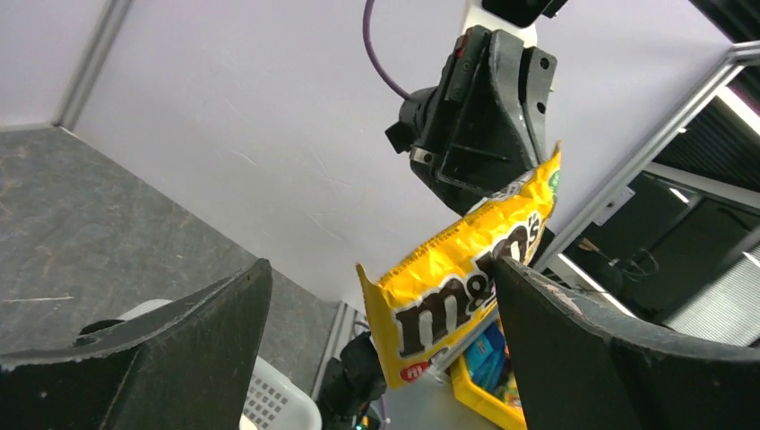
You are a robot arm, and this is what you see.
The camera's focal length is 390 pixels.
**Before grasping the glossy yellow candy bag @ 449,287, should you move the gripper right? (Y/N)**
Y

